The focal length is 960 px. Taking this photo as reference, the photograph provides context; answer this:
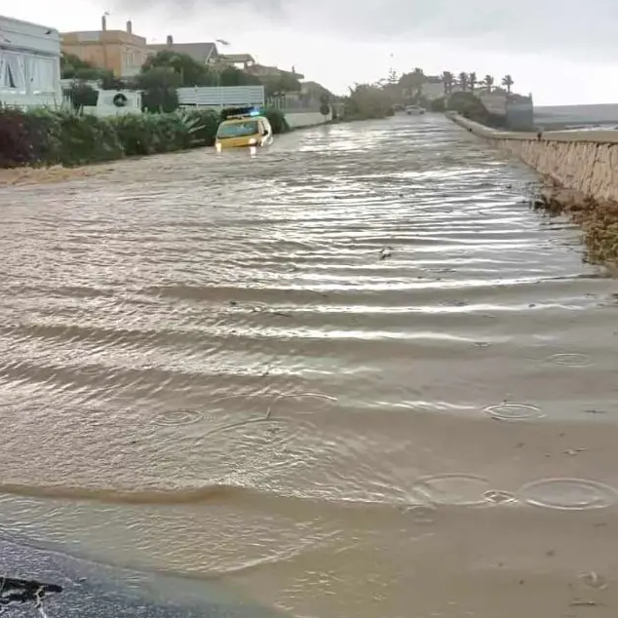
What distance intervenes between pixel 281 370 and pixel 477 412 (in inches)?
52.9

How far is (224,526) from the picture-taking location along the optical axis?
3.68 m

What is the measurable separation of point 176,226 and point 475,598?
10049 mm

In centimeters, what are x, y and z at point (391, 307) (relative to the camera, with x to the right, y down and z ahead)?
(62, -1, 718)

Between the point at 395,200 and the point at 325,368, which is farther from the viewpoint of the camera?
the point at 395,200

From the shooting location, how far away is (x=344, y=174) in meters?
21.3

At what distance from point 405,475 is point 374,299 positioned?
345 centimetres

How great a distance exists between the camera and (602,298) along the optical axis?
7.11 metres

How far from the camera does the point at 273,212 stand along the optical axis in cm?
1388

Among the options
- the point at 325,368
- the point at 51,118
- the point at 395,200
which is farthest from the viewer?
the point at 51,118

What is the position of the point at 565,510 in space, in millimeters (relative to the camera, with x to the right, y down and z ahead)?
(975, 764, 3641)

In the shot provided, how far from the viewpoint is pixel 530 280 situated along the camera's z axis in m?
7.89

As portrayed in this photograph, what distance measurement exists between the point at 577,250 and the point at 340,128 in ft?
182

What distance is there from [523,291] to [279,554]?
451 cm

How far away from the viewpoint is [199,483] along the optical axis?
13.3 feet

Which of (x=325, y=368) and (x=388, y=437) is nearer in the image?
(x=388, y=437)

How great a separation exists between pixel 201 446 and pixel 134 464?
13.6 inches

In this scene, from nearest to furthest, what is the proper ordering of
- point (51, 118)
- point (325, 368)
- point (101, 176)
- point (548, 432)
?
point (548, 432) → point (325, 368) → point (101, 176) → point (51, 118)

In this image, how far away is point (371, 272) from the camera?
858cm

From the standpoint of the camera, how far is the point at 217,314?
7.20m

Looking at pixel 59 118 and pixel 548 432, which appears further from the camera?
pixel 59 118

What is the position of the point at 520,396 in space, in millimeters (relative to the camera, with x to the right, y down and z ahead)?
(1092, 452, 4972)

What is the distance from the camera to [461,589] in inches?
123
